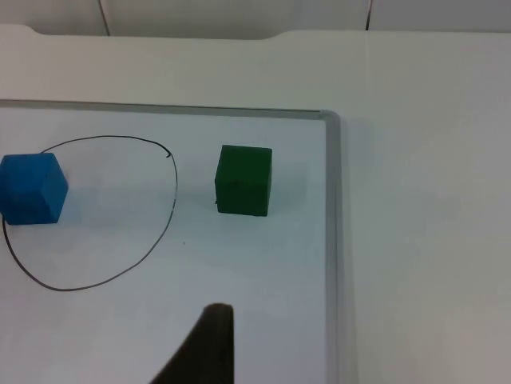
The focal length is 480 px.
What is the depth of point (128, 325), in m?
0.412
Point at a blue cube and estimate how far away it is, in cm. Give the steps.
Position in the image: (33, 180)
Opposite edges: (33, 153), (33, 223)
Apparent size = 223 - 153 = 70 px
True size: about 6.8 cm
Distance = focal length * true size / apparent size = 480 * 6.8 / 70 = 46.6 cm
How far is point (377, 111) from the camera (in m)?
0.594
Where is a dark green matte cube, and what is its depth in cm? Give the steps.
Position in the image: (243, 171)
Opposite edges: (240, 214), (246, 146)
Apparent size = sqrt((246 - 240)^2 + (214 - 146)^2) = 68 px
True size: about 6.7 cm
Distance = focal length * true size / apparent size = 480 * 6.7 / 68 = 47.3 cm
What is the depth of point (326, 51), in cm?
68.5
